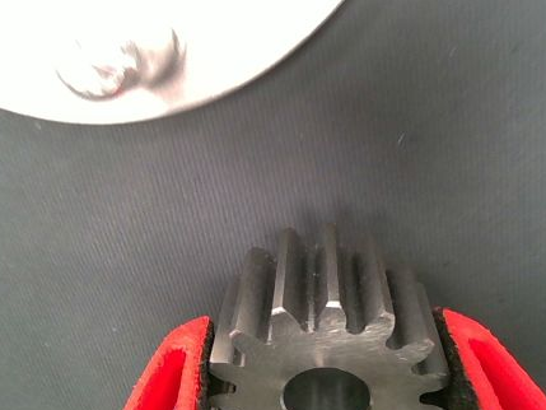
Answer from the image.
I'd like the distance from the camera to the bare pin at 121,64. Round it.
Roughly 3 inches.

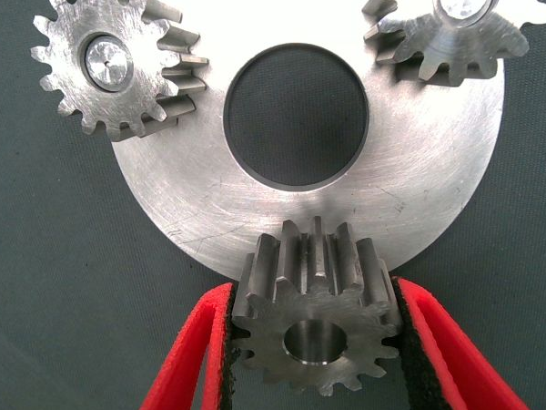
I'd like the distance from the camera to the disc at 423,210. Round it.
Roughly 5 inches.

